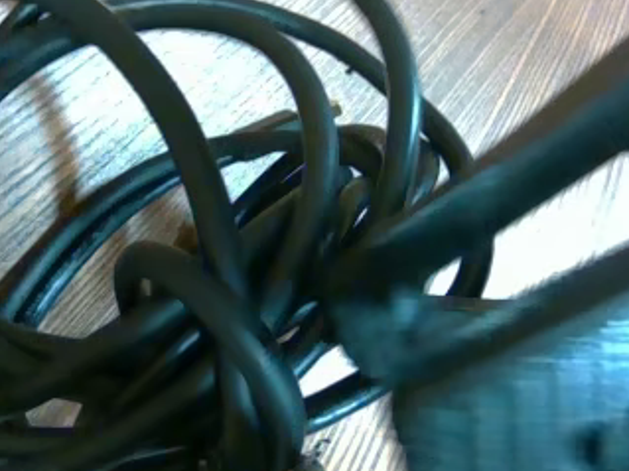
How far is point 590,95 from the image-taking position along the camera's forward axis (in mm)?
92

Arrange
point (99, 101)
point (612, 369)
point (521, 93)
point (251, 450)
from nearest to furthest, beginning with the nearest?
point (612, 369), point (251, 450), point (99, 101), point (521, 93)

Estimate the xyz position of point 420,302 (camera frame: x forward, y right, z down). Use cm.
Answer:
(9.3, 1.5, 1.0)

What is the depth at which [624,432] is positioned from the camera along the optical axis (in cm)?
5.7

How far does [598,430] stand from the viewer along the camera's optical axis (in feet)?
0.185

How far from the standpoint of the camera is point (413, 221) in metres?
0.089

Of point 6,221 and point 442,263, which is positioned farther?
point 6,221

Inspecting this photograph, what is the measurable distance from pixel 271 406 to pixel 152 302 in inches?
0.93

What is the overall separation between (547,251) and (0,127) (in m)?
0.303

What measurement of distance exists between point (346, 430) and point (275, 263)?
0.479 ft

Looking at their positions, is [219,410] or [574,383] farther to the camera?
[219,410]

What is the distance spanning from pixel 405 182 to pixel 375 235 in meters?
0.015

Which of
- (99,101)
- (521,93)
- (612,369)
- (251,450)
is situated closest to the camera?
(612,369)

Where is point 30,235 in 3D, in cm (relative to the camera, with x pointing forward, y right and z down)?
(14.9, -6.8, 0.0)

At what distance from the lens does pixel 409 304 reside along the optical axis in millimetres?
92

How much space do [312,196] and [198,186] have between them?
1.8cm

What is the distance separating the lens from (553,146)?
0.294ft

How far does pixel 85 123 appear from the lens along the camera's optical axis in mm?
165

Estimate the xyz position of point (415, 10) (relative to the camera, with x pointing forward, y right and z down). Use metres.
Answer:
(0.297, 0.045, -0.101)

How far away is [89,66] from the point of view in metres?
0.168

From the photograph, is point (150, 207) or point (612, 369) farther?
point (150, 207)

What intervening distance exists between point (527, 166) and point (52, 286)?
10.8cm

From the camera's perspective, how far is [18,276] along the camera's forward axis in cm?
14.0
